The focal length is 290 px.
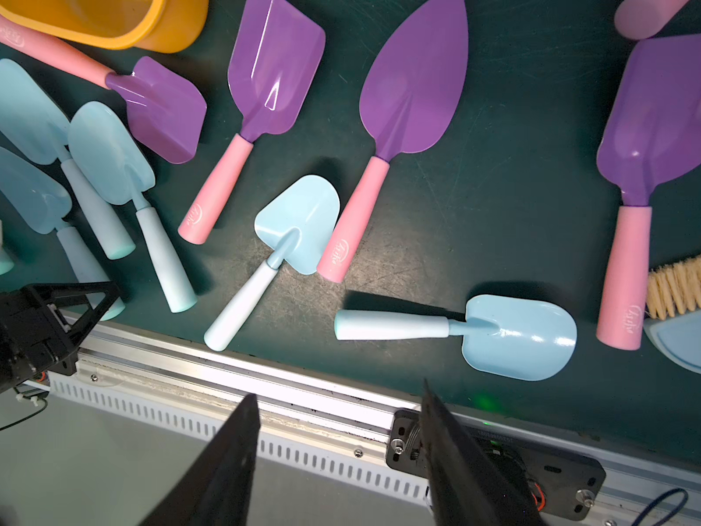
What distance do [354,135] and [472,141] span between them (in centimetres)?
9.4

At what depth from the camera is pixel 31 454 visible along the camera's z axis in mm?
459

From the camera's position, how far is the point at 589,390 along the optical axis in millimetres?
288

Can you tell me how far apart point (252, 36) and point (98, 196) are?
0.215 meters

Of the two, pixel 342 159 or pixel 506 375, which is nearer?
pixel 342 159

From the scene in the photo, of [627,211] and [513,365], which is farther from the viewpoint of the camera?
[513,365]

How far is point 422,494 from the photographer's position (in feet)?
1.153

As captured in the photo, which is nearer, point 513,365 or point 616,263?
point 616,263

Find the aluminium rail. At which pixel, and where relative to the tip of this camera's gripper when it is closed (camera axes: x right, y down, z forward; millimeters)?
(186, 359), offset (-194, 62, 253)

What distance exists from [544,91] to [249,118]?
9.03 inches

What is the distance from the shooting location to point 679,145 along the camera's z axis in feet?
0.693

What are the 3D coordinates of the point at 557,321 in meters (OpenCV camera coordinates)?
(0.169, 0.044, 0.256)

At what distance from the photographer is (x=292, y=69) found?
0.224m

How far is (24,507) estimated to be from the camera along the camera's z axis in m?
0.510

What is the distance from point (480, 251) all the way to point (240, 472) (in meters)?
0.238

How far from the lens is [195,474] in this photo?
6.3cm

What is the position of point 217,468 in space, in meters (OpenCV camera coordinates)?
(-0.030, 0.042, 0.065)

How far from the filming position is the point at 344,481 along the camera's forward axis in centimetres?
36.6
